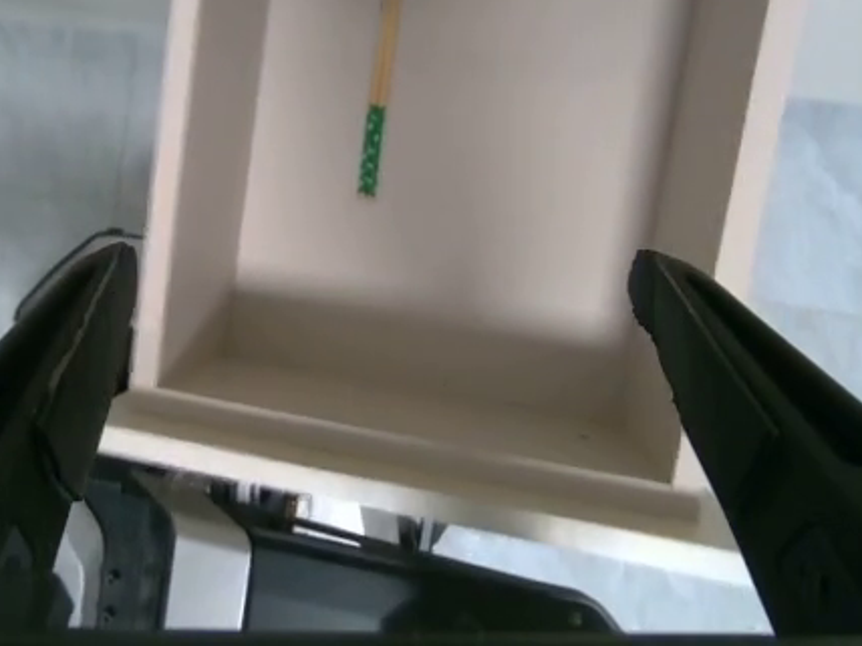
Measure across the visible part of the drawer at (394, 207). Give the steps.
True size ≈ 34.1 cm
Opposite edges: (154, 180), (752, 249)
Size in the image = sqrt((752 - 154)^2 + (249 - 180)^2) = 602 px
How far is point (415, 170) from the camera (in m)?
0.505
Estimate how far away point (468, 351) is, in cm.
51.9
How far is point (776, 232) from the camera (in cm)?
80.5
